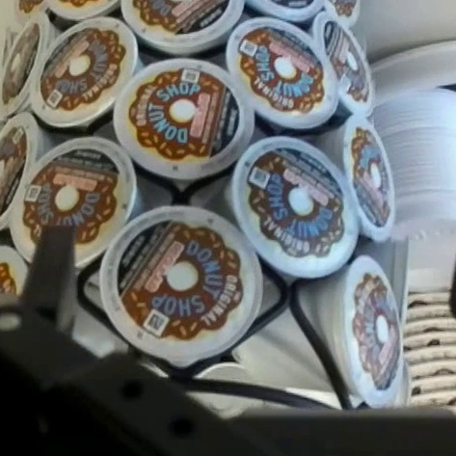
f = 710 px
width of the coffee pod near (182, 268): 0.05 m.
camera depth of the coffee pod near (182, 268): 0.22 m.
